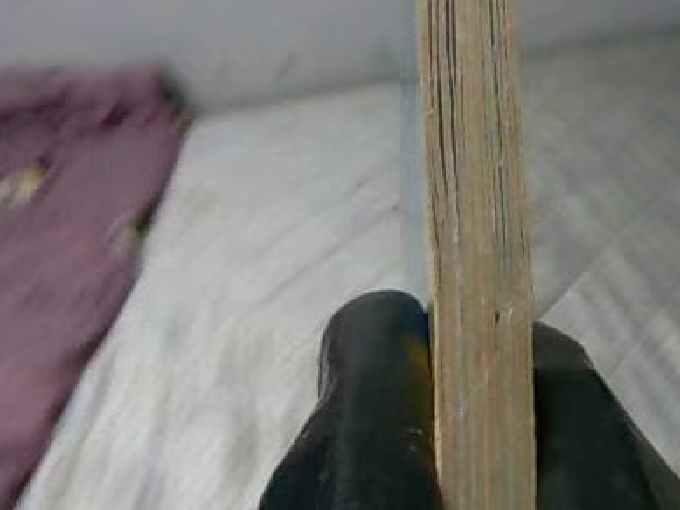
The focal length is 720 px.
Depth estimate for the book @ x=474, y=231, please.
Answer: roughly 7 cm
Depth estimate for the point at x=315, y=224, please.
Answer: roughly 95 cm
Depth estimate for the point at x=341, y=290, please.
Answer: roughly 80 cm
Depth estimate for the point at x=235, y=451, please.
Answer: roughly 62 cm
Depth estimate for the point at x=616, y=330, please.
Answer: roughly 65 cm
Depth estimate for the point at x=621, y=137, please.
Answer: roughly 102 cm
